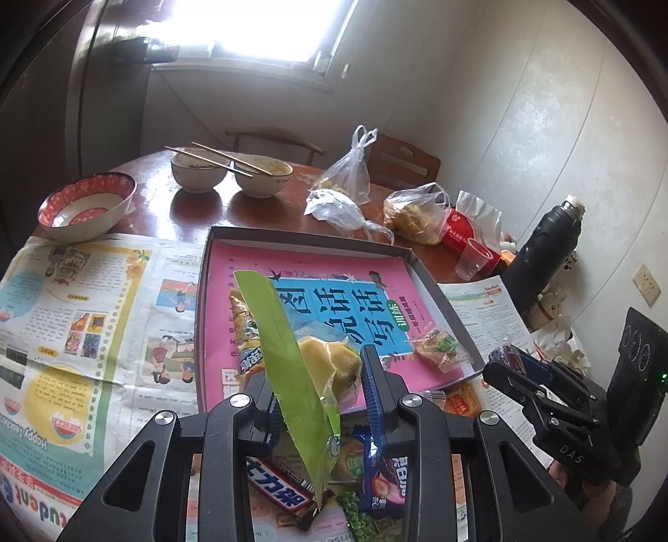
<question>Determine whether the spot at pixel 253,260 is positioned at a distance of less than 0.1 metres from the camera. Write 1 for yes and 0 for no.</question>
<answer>0</answer>
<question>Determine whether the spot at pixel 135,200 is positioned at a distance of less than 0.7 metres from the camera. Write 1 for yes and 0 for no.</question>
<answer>1</answer>
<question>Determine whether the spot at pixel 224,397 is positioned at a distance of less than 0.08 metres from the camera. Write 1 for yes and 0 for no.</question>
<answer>0</answer>
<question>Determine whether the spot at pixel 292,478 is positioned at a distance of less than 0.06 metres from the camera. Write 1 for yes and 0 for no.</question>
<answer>0</answer>
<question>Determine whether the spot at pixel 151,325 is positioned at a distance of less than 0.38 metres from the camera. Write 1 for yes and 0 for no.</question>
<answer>1</answer>
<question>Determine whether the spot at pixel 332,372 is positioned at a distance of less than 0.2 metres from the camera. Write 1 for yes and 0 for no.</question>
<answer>1</answer>
